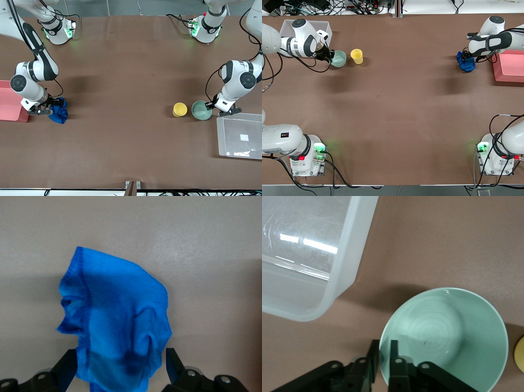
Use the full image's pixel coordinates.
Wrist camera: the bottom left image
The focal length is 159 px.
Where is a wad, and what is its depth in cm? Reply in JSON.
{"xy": [119, 314], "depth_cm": 15.6}
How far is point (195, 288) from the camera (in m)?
0.175
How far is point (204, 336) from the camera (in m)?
0.184
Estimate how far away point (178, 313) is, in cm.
18.0
